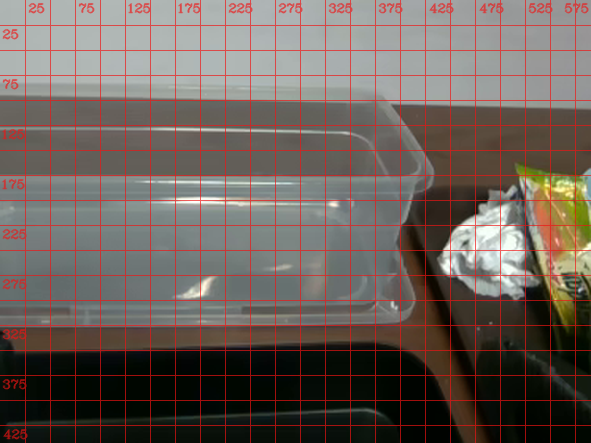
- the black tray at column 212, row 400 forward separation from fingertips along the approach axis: 11.5 cm
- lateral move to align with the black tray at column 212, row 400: 1.8 cm to the left
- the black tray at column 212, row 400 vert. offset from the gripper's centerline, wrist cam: 14.5 cm down
